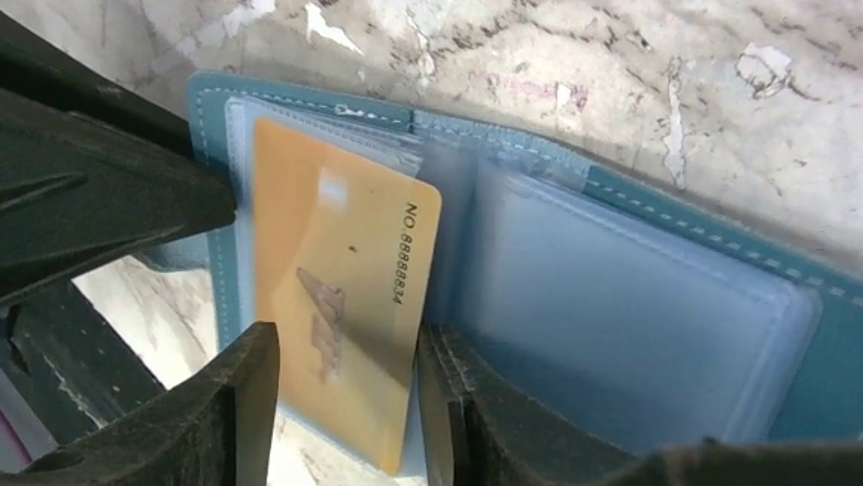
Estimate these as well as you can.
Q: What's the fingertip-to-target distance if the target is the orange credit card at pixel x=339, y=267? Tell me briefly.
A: Looks like 1.6 centimetres.
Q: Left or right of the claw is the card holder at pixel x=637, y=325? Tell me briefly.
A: Right, I think.
